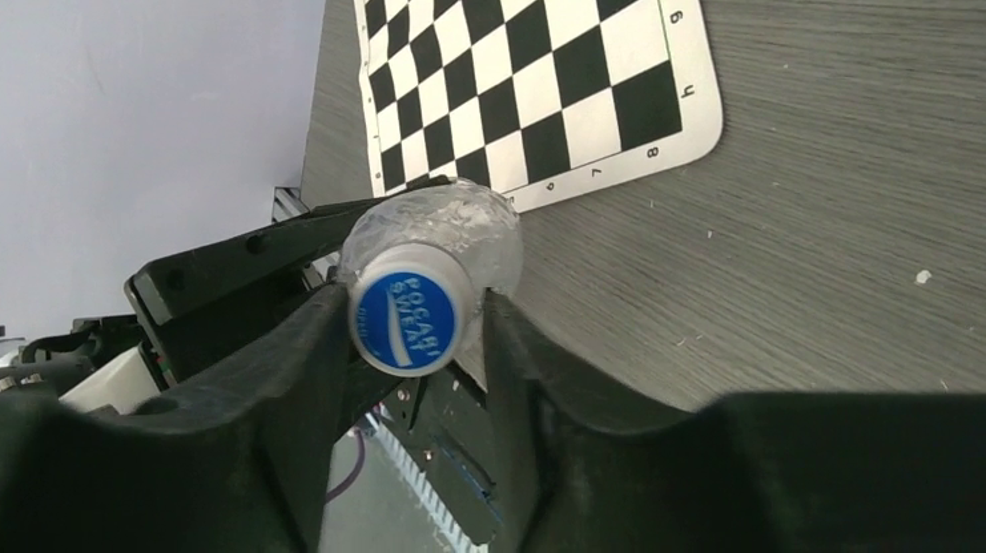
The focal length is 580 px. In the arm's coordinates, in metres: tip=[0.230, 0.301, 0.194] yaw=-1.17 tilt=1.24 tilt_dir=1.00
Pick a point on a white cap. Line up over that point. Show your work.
White cap: at (415, 321)
Spot straight below the gripper: (775, 280)
Offset right in the picture ≈ 0.010 m (measured parallel to the ground, though from here the point appears left of the landing spot)
Offset up in the picture ≈ -0.004 m
Picture right, in the arm's axes = (cos(yaw), sin(yaw)) = (cos(-1.17), sin(-1.17)) = (0.390, -0.921)
Picture up, in the arm's axes = (-sin(yaw), cos(yaw)) = (0.921, 0.390)
Move = offset right × picture right + offset up × picture up = 0.010 × (0.390, -0.921) + (-0.004) × (0.921, 0.390) = (0.000, -0.011) m
New position = tip + move = (0.230, 0.301) + (0.000, -0.011) = (0.230, 0.290) m
Distance to move = √(0.000² + (-0.011)²) = 0.011 m
Lined up before moving (within 0.02 m)? 0.011 < 0.02, so yes
